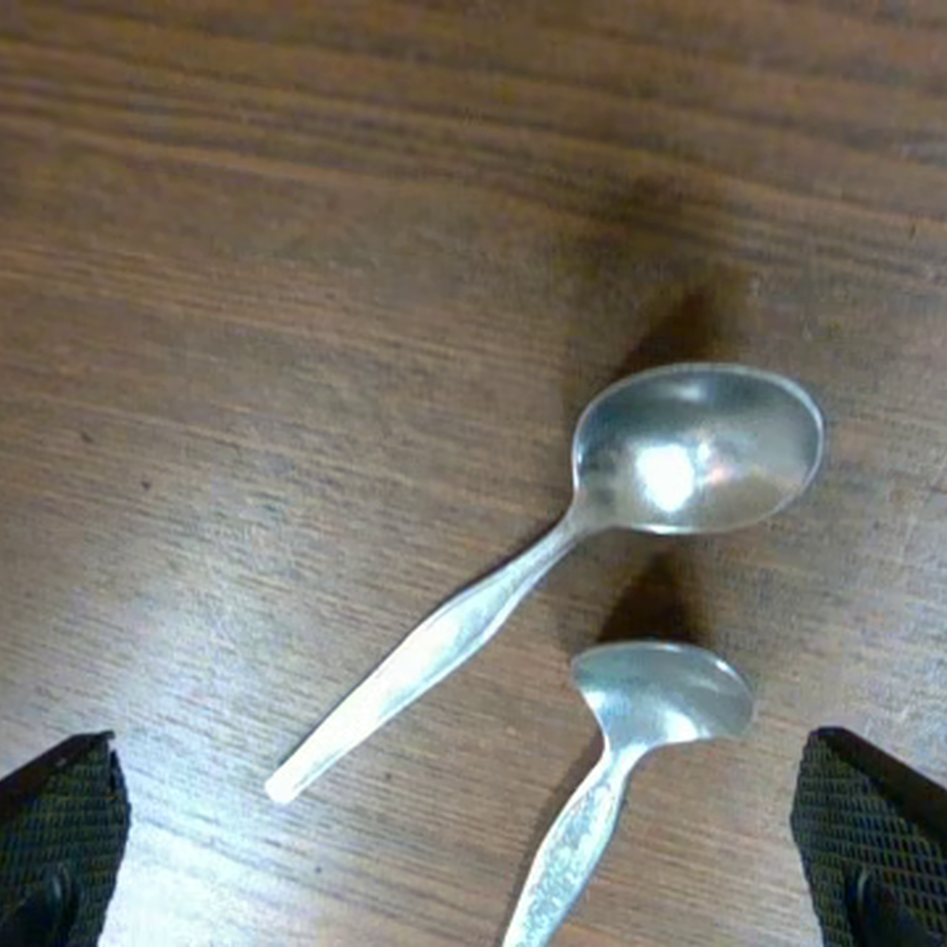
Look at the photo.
[request] is it lined up with the spoon handle located at (453, 632) within 0.05 m or not
[reply] yes
[request] Please report the distance between the lens and the spoon handle located at (453, 632).
[reply] About 0.152 m.
